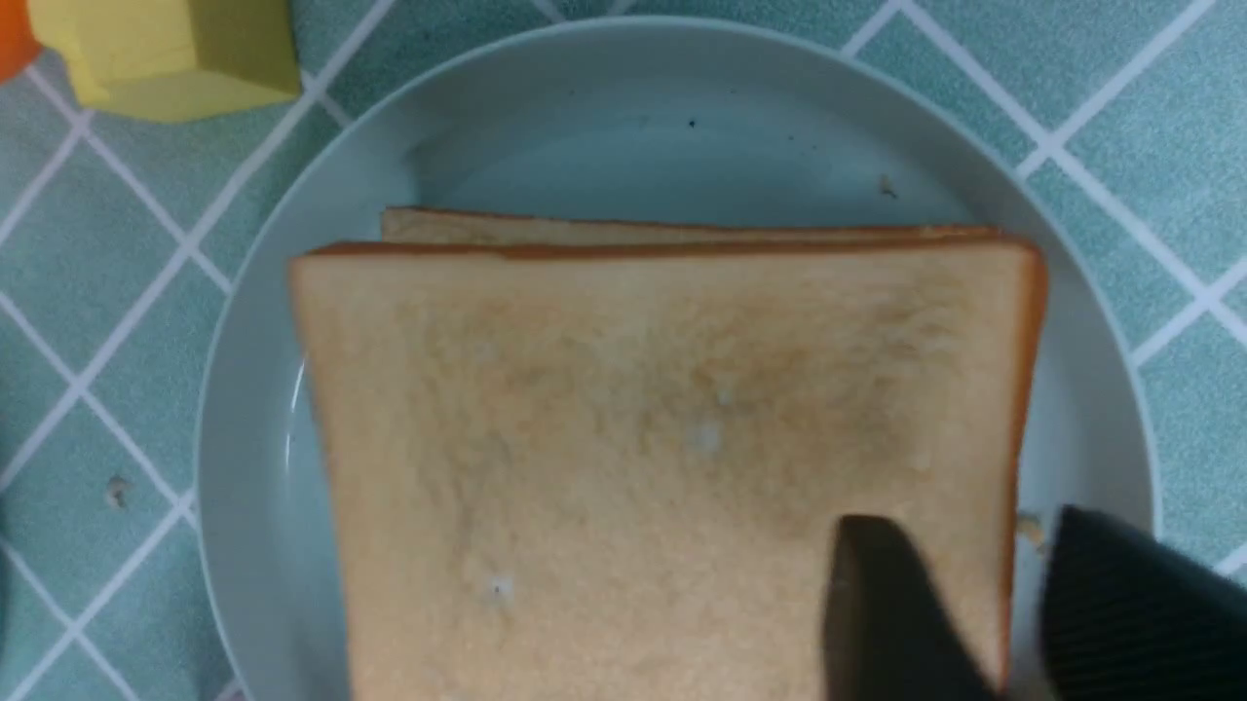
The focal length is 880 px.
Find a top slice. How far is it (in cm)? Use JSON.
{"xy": [633, 448], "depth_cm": 14.2}
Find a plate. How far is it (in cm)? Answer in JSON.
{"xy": [247, 438], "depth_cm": 19.7}
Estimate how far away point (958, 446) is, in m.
0.14
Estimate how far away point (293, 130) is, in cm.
20.3
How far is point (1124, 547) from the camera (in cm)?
10.5
